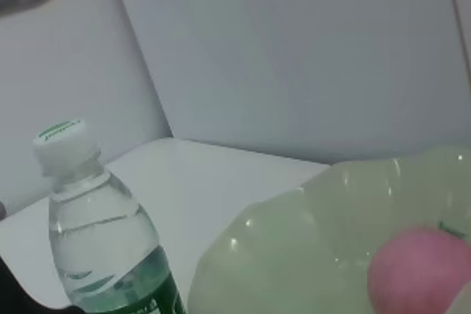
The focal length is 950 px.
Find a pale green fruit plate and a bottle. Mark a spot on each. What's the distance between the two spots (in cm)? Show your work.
Pale green fruit plate: at (282, 280), depth ≈ 61.1 cm
Bottle: at (111, 257), depth ≈ 50.9 cm
Offset in the image plane ≈ 10.7 cm
Depth offset = 61.1 − 50.9 = 10.2 cm
Total distance = √(offset in the image plane² + depth offset²) = √(10.7² + 10.2²) = 14.8 cm
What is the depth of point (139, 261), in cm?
51.4
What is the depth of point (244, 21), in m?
0.807
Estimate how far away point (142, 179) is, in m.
0.932
